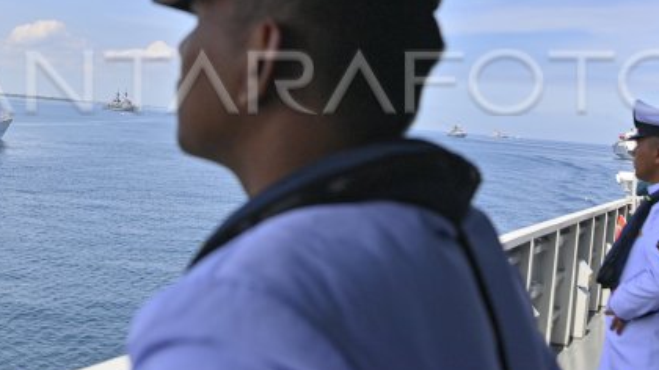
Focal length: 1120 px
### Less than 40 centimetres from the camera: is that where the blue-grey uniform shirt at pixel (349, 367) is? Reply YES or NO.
NO

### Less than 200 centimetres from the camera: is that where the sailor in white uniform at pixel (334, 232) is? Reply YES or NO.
YES

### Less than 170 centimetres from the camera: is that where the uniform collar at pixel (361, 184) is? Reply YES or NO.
YES

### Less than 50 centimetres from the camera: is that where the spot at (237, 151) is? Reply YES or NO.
NO

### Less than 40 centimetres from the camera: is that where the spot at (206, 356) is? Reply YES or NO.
NO

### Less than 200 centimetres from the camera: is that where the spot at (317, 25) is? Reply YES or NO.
YES

